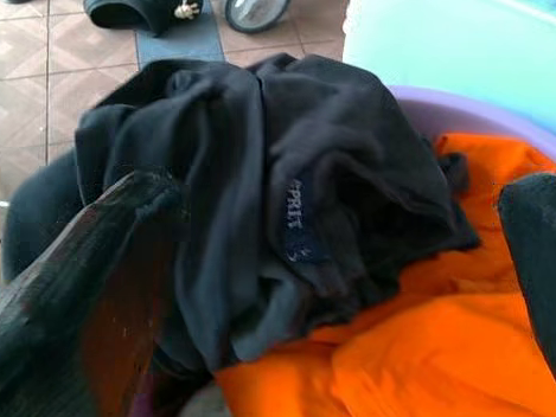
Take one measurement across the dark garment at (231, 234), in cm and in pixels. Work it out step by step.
Real size ≈ 13.7 cm
Edges: (140, 75), (291, 338)
Apparent size = √((291 − 140)² + (338 − 75)²) = 303 px
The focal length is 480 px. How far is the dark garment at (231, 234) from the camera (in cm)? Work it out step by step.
Distance = focal length × real size ÷ apparent size = 480 × 13.7 ÷ 303 = 21.7 cm
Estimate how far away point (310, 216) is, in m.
0.198
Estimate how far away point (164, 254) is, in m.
0.091
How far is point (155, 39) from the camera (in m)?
1.069
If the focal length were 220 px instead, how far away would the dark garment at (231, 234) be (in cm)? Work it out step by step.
Distance = focal length × real size ÷ apparent size = 220 × 13.7 ÷ 303 = 9.9 cm
